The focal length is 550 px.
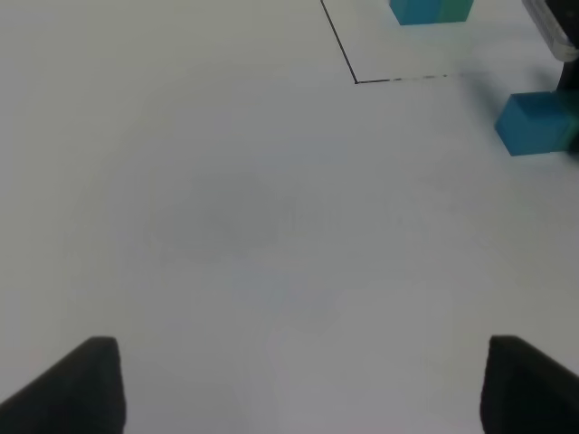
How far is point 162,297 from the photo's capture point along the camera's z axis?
0.379 m

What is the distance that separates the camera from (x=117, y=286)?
38.1 cm

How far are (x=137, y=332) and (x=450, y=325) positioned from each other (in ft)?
0.705

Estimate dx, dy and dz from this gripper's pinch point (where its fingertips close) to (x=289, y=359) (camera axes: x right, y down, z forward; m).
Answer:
(-0.006, 0.061, 0.237)

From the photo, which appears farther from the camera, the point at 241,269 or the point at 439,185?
the point at 439,185

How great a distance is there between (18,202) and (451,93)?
402 millimetres

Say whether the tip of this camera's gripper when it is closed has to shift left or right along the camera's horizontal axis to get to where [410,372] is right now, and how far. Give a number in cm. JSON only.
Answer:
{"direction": "right", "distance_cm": 7.3}

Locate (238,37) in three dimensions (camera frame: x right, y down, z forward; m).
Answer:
(-0.058, -0.190, 0.572)

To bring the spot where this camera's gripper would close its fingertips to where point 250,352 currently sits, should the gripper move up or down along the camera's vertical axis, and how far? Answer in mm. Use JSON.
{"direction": "down", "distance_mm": 56}

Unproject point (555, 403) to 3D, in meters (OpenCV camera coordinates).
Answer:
(0.045, 0.031, 0.094)

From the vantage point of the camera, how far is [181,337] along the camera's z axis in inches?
14.26

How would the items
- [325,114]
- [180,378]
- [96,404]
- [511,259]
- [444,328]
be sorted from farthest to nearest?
[325,114] → [511,259] → [444,328] → [180,378] → [96,404]

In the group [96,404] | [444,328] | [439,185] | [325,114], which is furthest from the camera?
[325,114]

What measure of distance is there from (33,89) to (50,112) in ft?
0.121

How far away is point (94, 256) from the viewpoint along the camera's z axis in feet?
1.292

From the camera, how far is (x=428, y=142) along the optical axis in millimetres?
502

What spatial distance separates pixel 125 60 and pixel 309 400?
14.54 inches

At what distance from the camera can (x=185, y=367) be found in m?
0.350

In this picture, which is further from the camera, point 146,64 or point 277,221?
point 146,64

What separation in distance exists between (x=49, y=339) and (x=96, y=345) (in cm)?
27.1

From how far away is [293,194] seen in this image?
1.471 ft

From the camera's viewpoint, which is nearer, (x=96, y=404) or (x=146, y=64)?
(x=96, y=404)

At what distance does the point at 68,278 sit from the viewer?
38.1cm

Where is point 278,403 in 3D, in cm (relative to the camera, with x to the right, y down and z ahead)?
(-1.0, 11.4, 34.2)

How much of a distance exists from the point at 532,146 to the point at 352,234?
19.8cm

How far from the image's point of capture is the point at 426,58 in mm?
579

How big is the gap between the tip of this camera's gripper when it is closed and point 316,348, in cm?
25.0
